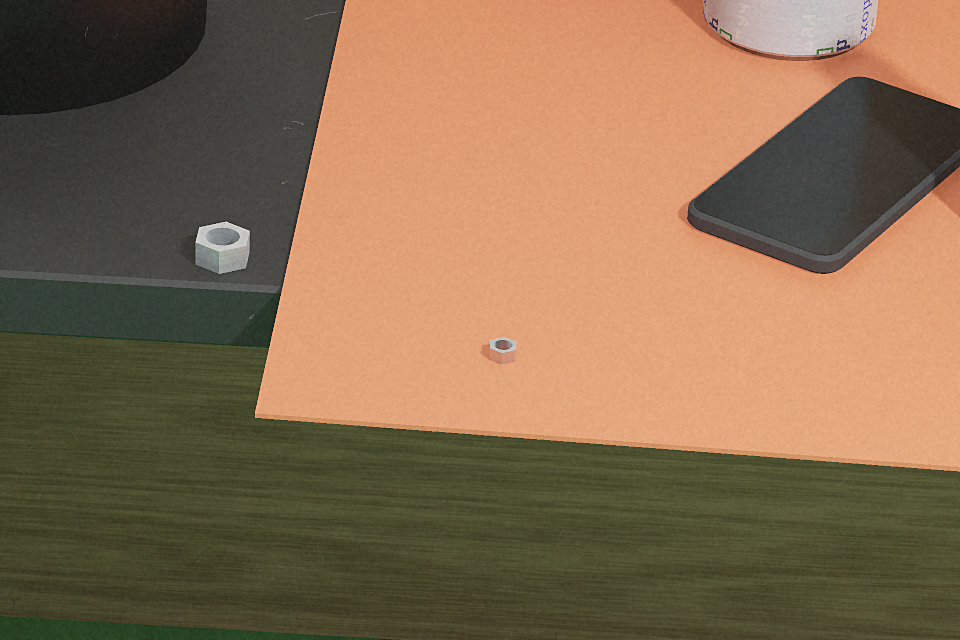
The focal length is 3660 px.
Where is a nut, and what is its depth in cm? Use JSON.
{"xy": [222, 247], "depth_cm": 138.2}
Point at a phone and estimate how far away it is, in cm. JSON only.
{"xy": [834, 176], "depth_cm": 144.8}
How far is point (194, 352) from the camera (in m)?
2.219
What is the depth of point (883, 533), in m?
2.271
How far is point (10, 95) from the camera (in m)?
1.475
